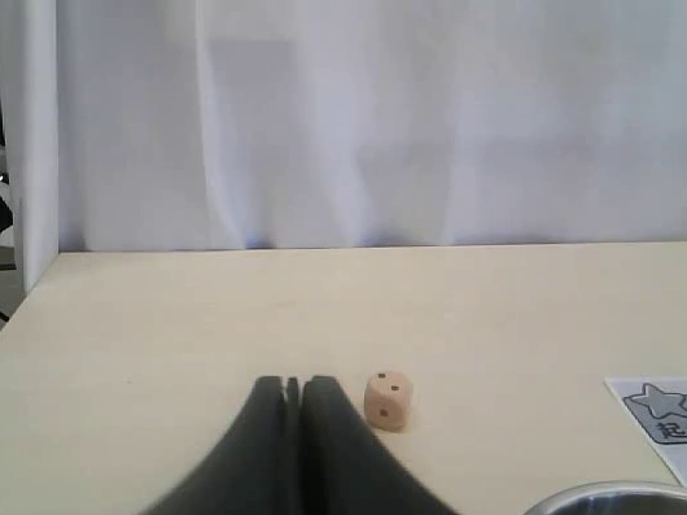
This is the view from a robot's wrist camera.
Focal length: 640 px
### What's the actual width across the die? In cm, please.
3.0 cm

